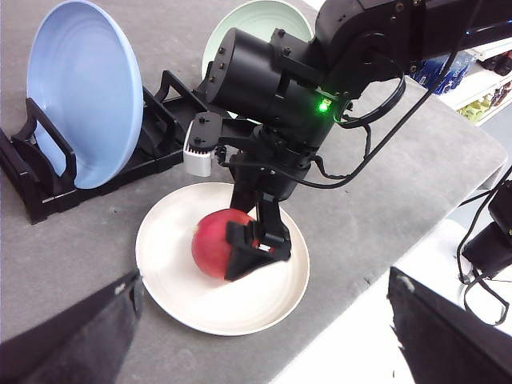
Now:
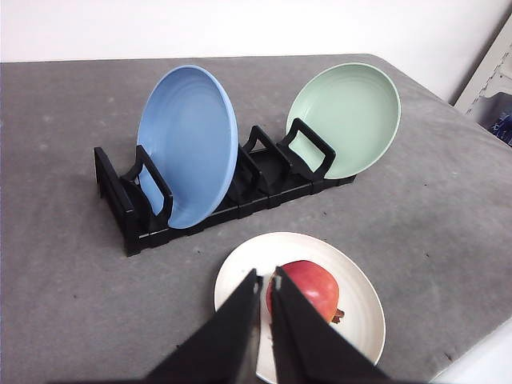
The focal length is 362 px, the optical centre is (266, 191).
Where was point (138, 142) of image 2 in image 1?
[28, 96]
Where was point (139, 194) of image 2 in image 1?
[37, 155]
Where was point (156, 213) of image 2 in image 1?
[59, 174]
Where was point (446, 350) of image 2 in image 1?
[364, 276]
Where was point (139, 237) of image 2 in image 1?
[43, 201]
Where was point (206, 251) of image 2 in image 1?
[123, 210]
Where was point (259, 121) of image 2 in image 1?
[172, 66]
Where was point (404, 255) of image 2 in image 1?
[325, 194]
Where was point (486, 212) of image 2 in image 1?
[398, 147]
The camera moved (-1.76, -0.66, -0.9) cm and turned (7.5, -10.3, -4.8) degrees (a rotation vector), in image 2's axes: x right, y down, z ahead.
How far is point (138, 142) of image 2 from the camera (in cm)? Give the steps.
Same point in image 1: (28, 96)
Lens distortion: small
Without the rotation = (28, 96) rotated by (-7.5, 10.3, 4.8) degrees = (123, 137)
Parallax in x = 123 − 138 = -15 px
Pixels from centre = 123 − 266 = -143 px
Depth = (focal length × move right − pixels from centre × move ahead) ÷ parallax = (362 × (-1.76) − (-143) × (-0.9)) ÷ (-15) = (-637.12 − 128.7) ÷ (-15) = -765.82 ÷ (-15) = 51.1 cm
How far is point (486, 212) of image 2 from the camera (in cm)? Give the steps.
Same point in image 1: (398, 147)
Lens distortion: small
Without the rotation = (398, 147) rotated by (-7.5, 10.3, 4.8) degrees = (478, 208)
Parallax in x = 478 − 486 = -8 px, too small to triangulate
Depth ≈ 68.4 cm
